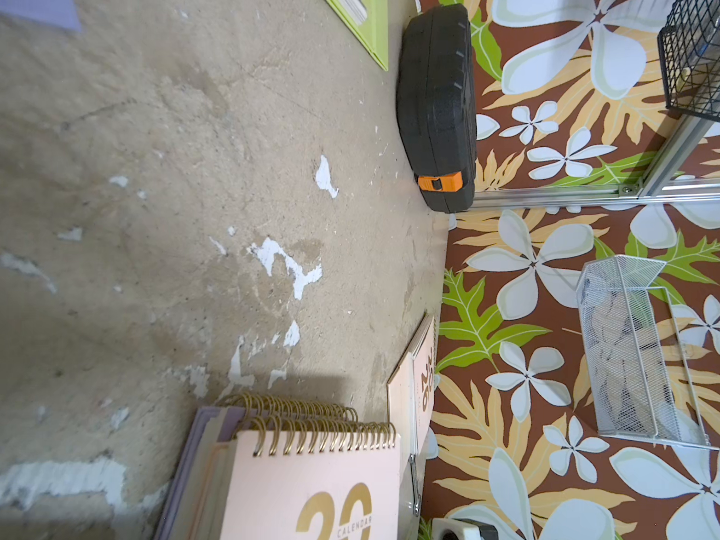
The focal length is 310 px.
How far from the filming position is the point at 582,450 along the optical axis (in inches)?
22.45

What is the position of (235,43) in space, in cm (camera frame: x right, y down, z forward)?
(-5.3, -9.0, 12.9)

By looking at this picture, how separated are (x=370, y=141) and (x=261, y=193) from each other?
155mm

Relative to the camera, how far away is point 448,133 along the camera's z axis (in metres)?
0.329

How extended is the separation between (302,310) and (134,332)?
0.097 meters

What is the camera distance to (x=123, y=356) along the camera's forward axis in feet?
0.304

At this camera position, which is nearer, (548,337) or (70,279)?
(70,279)

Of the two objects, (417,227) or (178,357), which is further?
(417,227)

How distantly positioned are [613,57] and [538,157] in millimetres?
210

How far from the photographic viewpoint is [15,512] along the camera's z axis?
0.233ft

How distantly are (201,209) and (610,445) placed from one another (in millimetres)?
733

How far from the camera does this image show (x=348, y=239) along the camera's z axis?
0.238m

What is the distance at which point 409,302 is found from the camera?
428mm

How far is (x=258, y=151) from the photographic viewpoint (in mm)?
144

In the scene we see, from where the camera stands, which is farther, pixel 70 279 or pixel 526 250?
pixel 526 250

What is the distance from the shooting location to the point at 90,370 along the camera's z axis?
3.33 inches

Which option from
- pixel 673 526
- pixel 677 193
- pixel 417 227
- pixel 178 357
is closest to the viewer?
pixel 178 357

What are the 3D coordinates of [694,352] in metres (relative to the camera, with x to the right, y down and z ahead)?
(0.578, 0.133, 0.564)

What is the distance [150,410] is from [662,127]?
785 millimetres

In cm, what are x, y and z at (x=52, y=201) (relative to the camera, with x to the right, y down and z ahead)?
(-8.0, -1.7, 7.6)

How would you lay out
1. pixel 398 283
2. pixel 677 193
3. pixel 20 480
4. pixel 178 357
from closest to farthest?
pixel 20 480 → pixel 178 357 → pixel 398 283 → pixel 677 193

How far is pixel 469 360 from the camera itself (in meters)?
0.692

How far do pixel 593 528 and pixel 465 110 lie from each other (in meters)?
0.653
